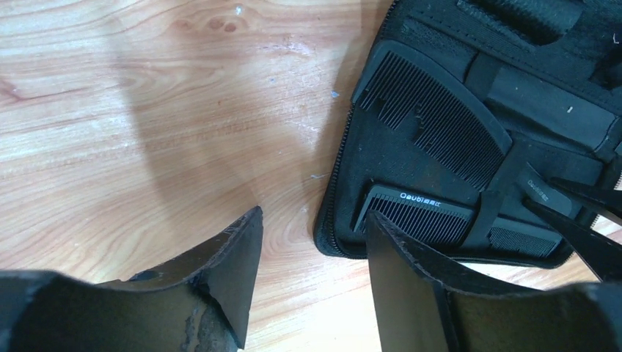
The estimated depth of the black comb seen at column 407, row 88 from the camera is 14 centimetres.
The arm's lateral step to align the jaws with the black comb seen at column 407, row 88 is 4 centimetres right.
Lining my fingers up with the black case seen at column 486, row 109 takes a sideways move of 9 centimetres right.
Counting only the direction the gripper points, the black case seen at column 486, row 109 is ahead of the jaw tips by 5 centimetres.
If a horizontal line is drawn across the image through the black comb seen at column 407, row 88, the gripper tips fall below it.
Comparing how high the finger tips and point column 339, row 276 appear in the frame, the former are higher.
